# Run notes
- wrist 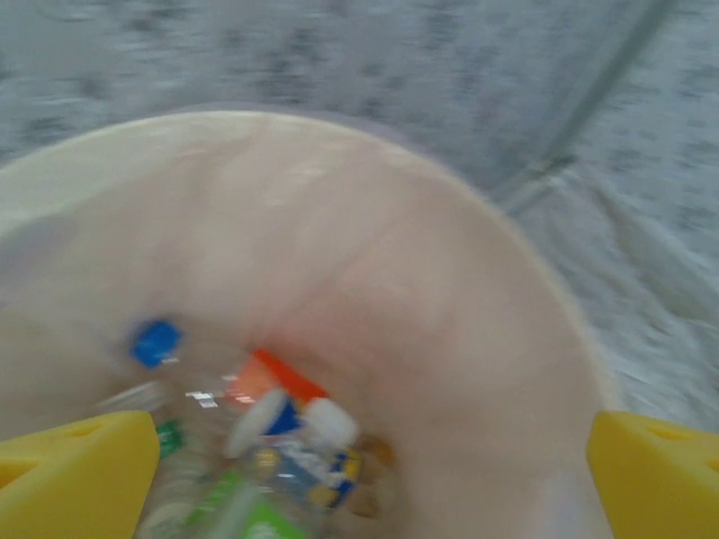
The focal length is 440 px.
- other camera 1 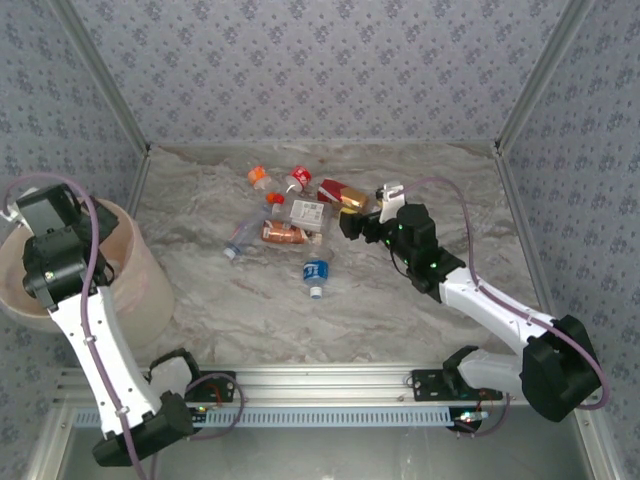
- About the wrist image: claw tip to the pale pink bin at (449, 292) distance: 14.5 cm
